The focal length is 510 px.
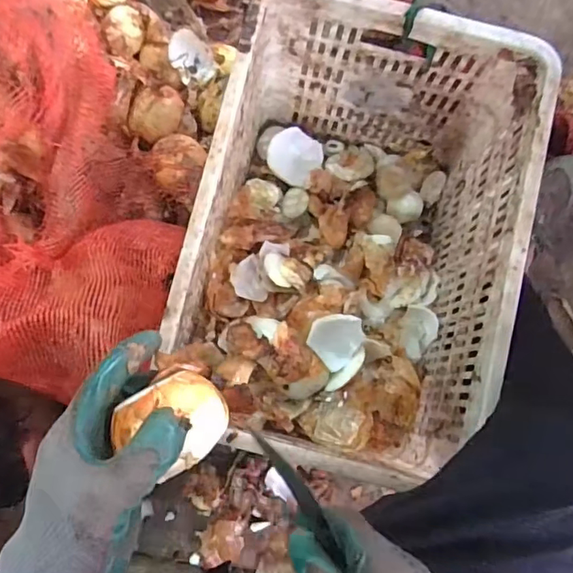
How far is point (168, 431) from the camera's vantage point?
0.985ft

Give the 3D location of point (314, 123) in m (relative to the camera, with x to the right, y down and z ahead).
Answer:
(0.043, -0.259, 0.854)

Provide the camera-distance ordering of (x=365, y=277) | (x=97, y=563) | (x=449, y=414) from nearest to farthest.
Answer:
(x=97, y=563)
(x=449, y=414)
(x=365, y=277)

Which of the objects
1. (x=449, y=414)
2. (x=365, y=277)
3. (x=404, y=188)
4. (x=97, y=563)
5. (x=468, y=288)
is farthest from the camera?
(x=404, y=188)

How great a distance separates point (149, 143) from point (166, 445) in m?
0.554

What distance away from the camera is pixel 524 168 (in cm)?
59.7

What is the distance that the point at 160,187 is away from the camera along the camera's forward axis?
29.27 inches

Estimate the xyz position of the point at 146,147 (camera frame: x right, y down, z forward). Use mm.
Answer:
(-203, -198, 741)

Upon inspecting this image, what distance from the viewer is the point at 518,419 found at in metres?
0.476

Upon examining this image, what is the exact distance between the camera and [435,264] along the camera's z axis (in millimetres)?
802

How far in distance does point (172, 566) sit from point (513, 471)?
0.526 metres

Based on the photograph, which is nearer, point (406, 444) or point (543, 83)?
point (543, 83)

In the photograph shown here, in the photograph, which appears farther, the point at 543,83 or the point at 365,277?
the point at 365,277

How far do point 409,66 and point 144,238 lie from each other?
404 millimetres

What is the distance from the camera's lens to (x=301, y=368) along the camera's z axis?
627 millimetres

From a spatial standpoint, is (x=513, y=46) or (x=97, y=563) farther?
(x=513, y=46)

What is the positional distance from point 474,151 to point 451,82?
0.397ft

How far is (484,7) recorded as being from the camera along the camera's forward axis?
974 millimetres

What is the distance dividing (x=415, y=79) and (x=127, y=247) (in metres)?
0.436

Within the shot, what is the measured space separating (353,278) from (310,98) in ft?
0.919

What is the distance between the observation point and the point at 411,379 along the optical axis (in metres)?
0.694

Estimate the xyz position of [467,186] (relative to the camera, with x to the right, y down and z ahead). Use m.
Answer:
(0.261, -0.142, 0.778)

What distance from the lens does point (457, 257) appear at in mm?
742
